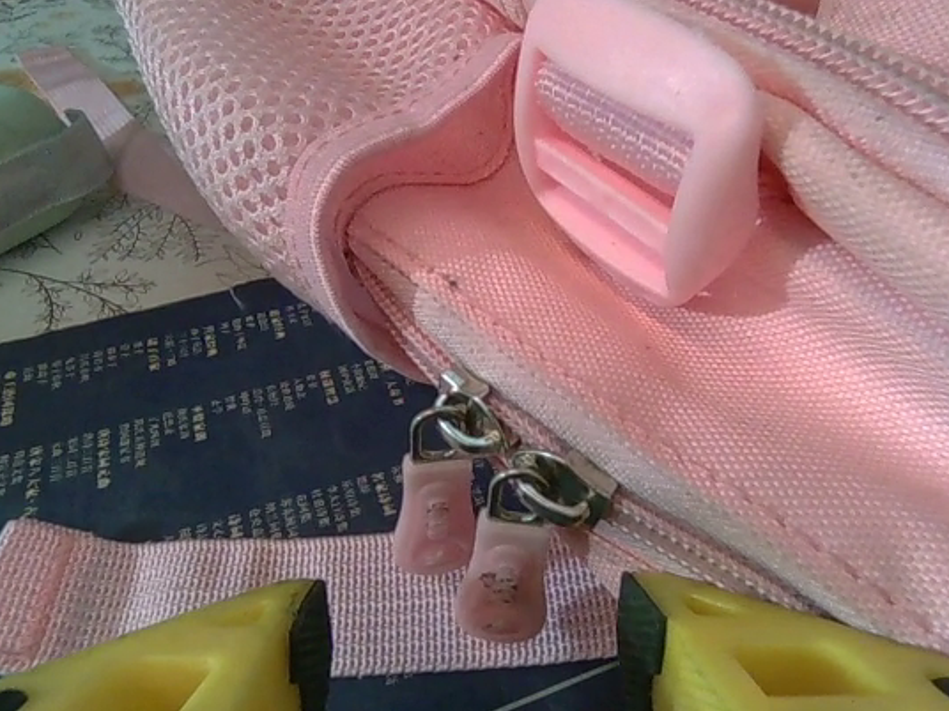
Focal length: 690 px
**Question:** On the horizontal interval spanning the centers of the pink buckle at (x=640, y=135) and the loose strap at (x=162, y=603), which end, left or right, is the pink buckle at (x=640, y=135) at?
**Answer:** right

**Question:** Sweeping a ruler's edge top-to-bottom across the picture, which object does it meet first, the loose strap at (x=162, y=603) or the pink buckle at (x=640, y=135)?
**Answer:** the pink buckle

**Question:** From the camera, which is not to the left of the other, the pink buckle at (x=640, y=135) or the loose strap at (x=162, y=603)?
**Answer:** the pink buckle

